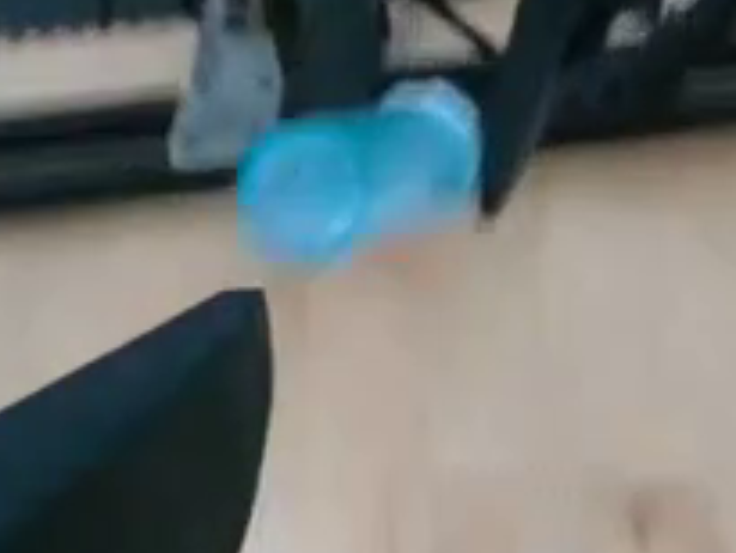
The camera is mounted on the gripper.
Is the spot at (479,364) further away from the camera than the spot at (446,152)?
yes
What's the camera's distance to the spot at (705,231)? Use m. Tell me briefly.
Depth: 0.492 m.
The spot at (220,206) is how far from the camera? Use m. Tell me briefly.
Close to 0.563 m.
